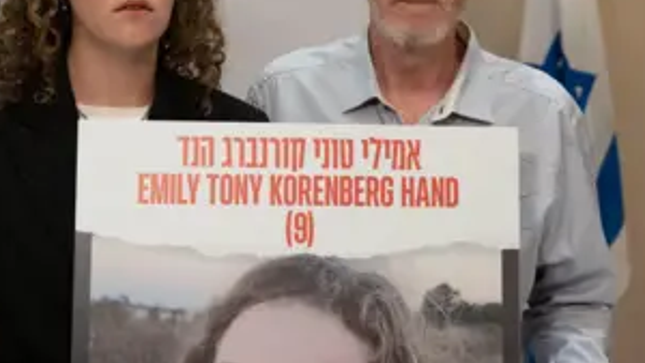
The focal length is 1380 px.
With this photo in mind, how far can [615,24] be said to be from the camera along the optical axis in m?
3.71

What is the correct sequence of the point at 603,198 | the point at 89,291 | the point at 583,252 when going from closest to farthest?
1. the point at 89,291
2. the point at 583,252
3. the point at 603,198

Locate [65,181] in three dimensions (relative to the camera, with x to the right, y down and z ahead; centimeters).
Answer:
(-31, 0, 164)

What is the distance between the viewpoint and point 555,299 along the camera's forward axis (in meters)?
1.91

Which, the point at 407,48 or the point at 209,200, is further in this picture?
the point at 407,48

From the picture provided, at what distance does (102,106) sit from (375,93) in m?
0.43

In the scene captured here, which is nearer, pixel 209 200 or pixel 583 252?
pixel 209 200

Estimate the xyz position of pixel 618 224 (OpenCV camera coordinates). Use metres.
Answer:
(0.72, 0.11, 3.39)

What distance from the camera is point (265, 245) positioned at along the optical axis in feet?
4.97

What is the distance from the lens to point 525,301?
191 centimetres

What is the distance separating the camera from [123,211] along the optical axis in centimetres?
150

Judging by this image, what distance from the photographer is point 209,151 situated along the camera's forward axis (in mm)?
1518

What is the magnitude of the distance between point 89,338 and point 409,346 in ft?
1.14

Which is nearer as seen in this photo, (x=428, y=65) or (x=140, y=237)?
(x=140, y=237)

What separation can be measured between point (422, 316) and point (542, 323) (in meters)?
0.44

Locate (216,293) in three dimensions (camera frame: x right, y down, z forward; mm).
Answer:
(-116, 122, 1504)

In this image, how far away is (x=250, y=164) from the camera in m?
1.52

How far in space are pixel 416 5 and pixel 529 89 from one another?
22 centimetres

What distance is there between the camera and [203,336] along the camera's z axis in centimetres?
150

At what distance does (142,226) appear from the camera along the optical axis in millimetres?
1501

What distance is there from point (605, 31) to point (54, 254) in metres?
2.39

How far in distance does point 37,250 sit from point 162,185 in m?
0.20

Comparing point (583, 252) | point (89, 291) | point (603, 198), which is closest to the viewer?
point (89, 291)
